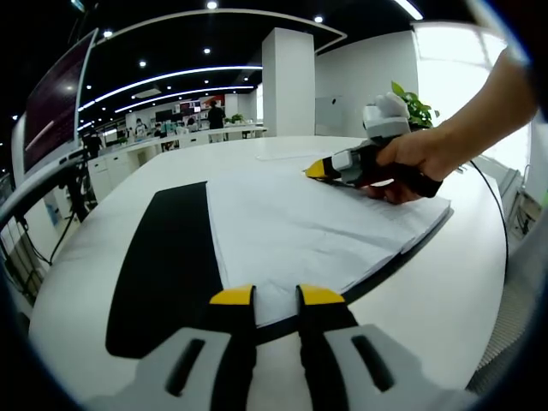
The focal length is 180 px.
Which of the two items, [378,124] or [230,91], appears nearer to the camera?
[378,124]

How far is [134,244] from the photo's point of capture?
0.536 feet

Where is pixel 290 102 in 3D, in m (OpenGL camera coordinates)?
(0.235, 1.646, -2.546)

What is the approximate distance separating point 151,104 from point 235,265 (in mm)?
7592

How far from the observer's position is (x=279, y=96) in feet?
7.991

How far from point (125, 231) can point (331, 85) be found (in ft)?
12.961

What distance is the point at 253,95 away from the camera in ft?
19.297

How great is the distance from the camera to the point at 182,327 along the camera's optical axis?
8.9cm

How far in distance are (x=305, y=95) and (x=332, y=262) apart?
3104 mm

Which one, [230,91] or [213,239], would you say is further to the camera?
[230,91]

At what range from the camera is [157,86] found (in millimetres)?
3993

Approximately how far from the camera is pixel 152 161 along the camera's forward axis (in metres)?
0.648

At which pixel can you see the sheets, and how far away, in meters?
[291,222], 0.197 meters

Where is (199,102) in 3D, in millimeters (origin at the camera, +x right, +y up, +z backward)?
(-2127, 2878, -4124)

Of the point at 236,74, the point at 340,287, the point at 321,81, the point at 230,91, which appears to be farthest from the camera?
the point at 230,91

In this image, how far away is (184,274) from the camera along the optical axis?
13.3cm

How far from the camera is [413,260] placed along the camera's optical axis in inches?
5.31

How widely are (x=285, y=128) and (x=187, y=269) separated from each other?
2886 mm
